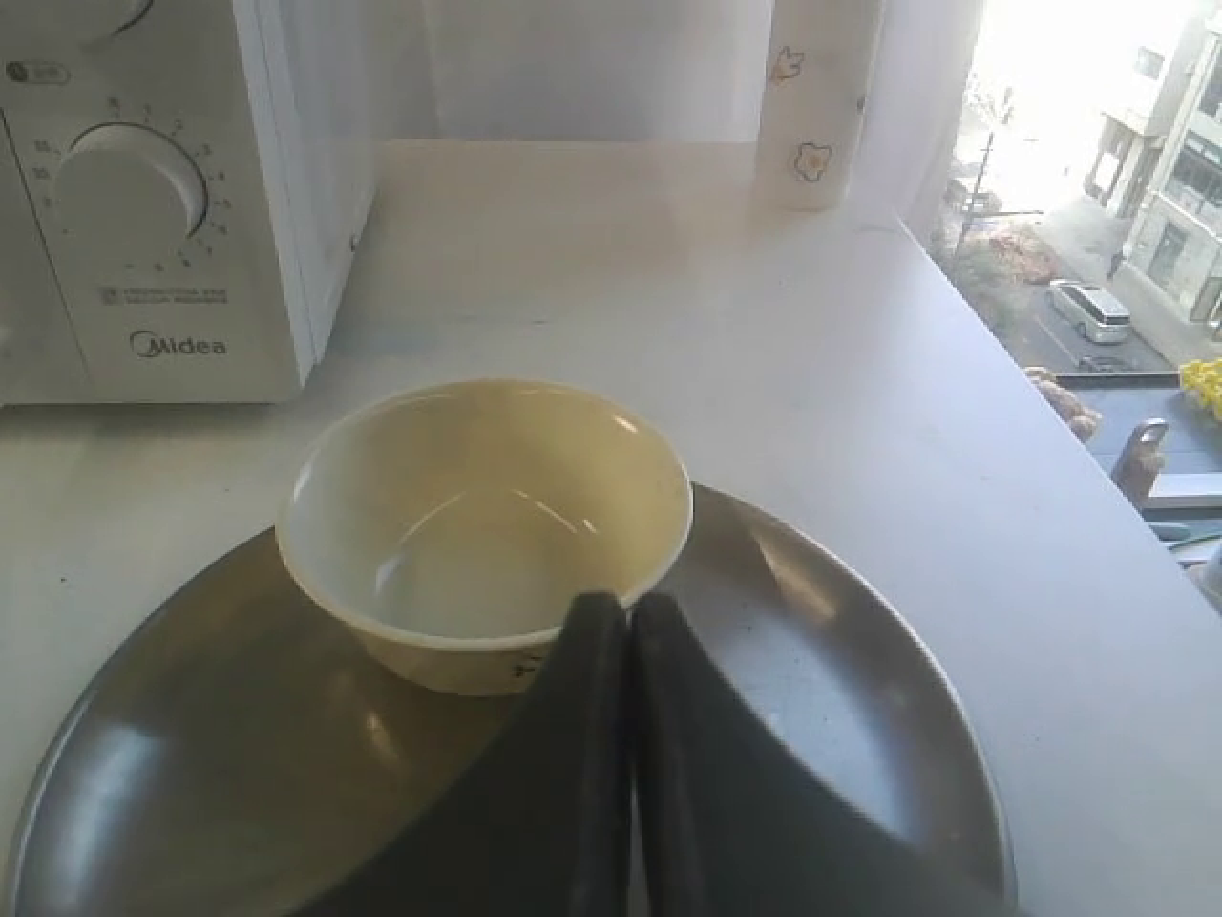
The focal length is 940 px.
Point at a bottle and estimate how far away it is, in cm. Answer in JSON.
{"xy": [823, 96], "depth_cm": 59.1}
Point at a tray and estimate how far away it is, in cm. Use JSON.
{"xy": [842, 671], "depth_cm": 31.0}
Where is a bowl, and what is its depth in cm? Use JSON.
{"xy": [489, 526], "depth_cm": 35.5}
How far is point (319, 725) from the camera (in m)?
0.295
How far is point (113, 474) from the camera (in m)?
0.394
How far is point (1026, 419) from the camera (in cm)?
45.2
